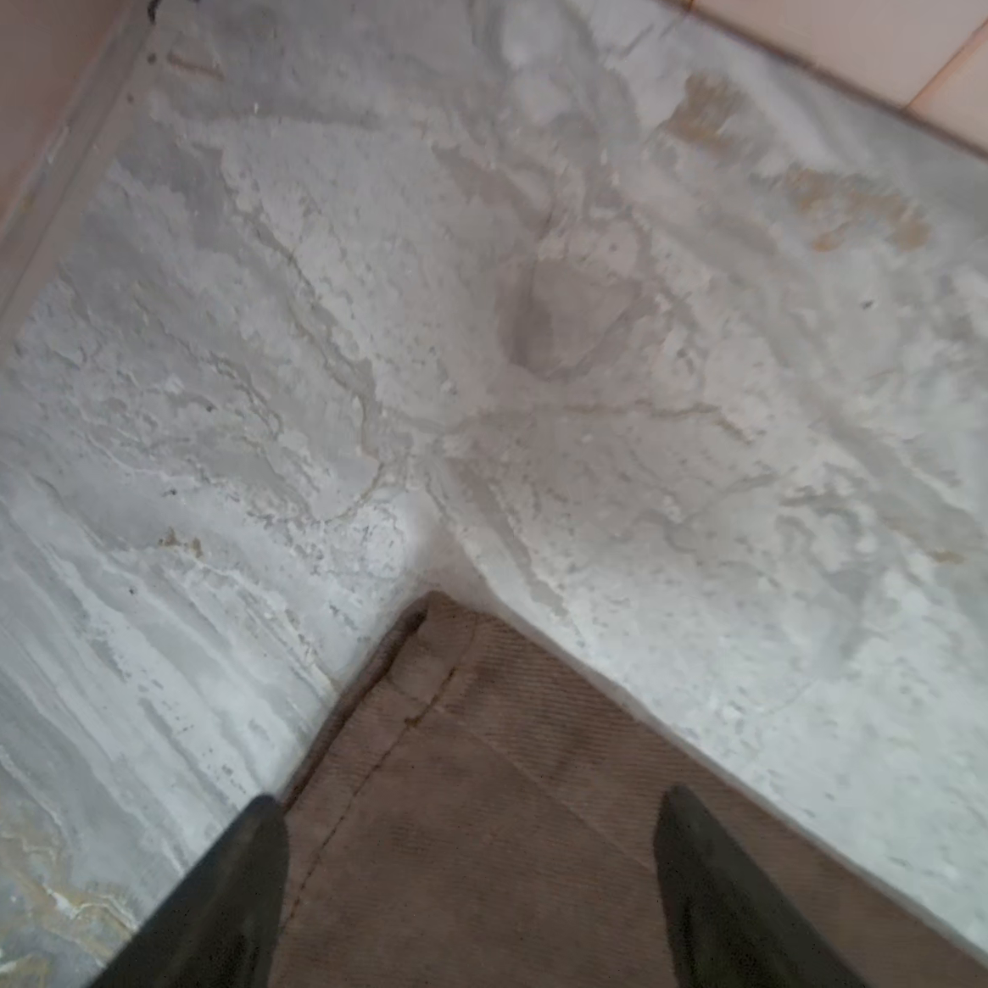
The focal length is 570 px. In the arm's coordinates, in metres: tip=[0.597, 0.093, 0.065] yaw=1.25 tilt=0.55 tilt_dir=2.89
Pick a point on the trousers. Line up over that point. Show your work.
Trousers: at (466, 870)
Where the gripper would land: (471, 734)
Gap right in the image ≈ -0.002 m
Gap up in the image ≈ -0.032 m
Image right, in the arm's axes = (cos(yaw), sin(yaw)) = (cos(1.25), sin(1.25)) = (0.315, 0.949)
Image up, in the arm's axes = (-sin(yaw), cos(yaw)) = (-0.949, 0.315)
Move = gap right × image right + gap up × image up = -0.002 × (0.315, 0.949) + (-0.032) × (-0.949, 0.315) = (0.030, -0.012) m
Target = tip + move = (0.597, 0.093) + (0.030, -0.012) = (0.627, 0.081) m
Distance to move = √(0.030² + (-0.012)²) = 0.032 m
Lined up before moving (within 0.02 m)? 0.032 ≥ 0.02, so no
